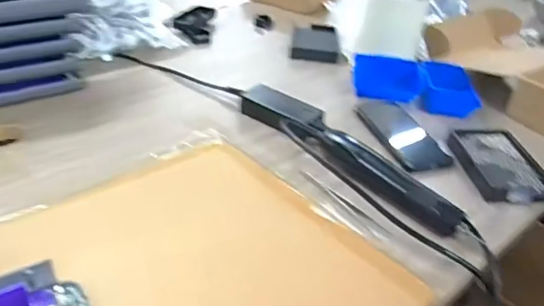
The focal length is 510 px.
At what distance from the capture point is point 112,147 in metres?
0.640

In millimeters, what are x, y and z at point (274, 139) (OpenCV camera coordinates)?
(4, -19, 696)

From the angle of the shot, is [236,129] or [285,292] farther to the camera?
[236,129]

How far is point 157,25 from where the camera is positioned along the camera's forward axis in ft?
3.185

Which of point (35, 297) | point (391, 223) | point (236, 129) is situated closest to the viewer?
point (35, 297)

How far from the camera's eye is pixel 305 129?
672 millimetres

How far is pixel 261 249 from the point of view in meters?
0.527

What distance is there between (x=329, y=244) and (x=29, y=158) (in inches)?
14.62

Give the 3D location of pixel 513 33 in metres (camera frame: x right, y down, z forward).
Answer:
(0.493, -0.245, 1.042)

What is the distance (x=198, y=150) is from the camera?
2.090 ft

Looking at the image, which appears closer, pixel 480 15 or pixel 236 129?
pixel 236 129

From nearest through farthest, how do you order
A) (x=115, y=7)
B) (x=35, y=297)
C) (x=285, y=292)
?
(x=35, y=297), (x=285, y=292), (x=115, y=7)

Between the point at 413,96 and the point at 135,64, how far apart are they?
0.463 metres

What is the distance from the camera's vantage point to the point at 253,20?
1.085m

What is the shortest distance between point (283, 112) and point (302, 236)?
0.757 feet

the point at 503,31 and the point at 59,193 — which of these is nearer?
the point at 59,193

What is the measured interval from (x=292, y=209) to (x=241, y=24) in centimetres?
61.8

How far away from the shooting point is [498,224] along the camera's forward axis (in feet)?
2.006

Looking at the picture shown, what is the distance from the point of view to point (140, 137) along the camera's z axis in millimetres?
662

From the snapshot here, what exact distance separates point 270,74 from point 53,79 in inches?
14.27

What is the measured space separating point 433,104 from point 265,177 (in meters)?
0.360

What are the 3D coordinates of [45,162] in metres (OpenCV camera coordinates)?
(-0.269, 0.011, 0.606)

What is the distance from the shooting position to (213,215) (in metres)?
0.557
